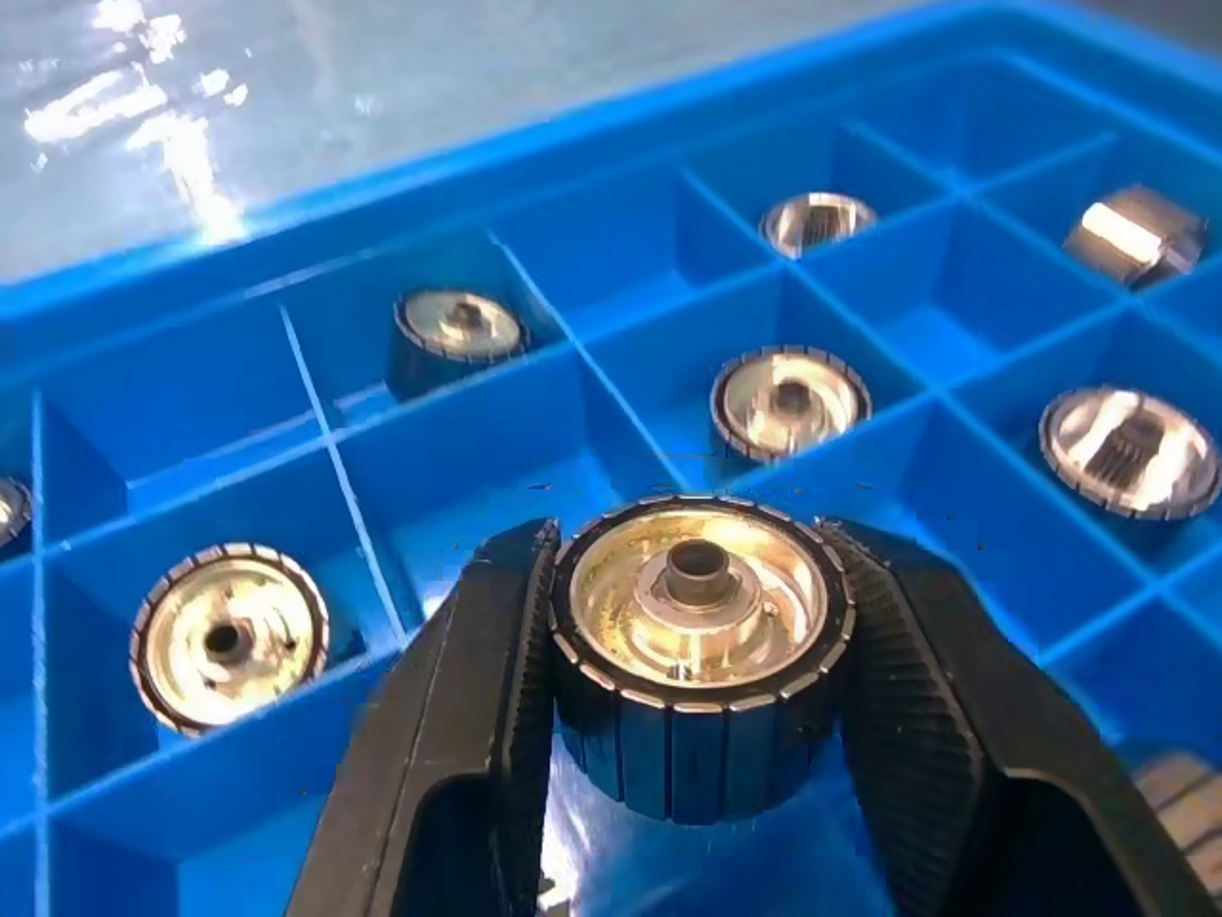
**How wide is the small ribbed silver metal roller at (701, 610), so I know how far to open the claw?**
28 mm.

**How far is the small ribbed silver metal roller at (701, 610) from where the picture was taken?**
80 mm.

**What's the range from the camera to the blue tray?**
170 mm.

**distance from the blue tray at (121, 409) to the small ribbed silver metal roller at (701, 610)?**
152 mm.

